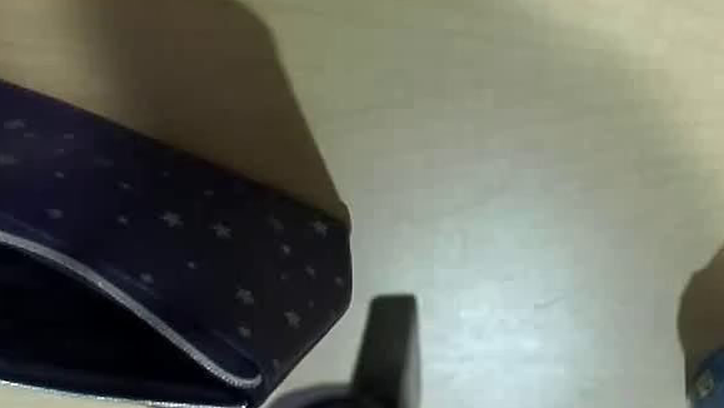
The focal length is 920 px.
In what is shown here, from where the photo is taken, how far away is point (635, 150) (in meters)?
0.41

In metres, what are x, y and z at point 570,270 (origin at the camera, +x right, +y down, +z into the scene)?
(0.101, 0.032, 0.433)

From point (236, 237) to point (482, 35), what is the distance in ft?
0.43

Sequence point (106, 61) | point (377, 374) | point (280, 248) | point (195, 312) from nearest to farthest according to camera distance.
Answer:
point (377, 374) < point (195, 312) < point (280, 248) < point (106, 61)

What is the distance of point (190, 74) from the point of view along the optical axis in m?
0.41

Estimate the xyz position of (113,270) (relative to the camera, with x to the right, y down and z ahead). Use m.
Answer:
(-0.080, 0.022, 0.315)

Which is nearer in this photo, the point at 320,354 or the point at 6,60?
the point at 6,60

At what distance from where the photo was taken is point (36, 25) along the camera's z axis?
0.41m

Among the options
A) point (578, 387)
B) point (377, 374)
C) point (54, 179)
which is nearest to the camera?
point (377, 374)

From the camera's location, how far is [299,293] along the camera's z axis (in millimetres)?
367

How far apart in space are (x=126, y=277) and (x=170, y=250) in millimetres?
27

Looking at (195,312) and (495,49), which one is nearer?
(195,312)

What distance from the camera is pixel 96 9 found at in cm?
40.2

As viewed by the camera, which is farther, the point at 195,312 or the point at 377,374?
the point at 195,312

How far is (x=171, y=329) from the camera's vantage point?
309 mm

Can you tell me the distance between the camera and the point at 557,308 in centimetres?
44.3

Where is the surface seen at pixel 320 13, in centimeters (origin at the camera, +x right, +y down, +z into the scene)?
(-1.6, -7.9, 39.4)

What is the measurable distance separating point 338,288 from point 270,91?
0.09 metres

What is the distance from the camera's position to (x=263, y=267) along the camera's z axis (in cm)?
36.3

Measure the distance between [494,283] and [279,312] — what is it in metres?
0.13

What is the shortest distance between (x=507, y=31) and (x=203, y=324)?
17.6cm

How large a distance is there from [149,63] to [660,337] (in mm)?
272

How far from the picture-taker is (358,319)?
0.45 m
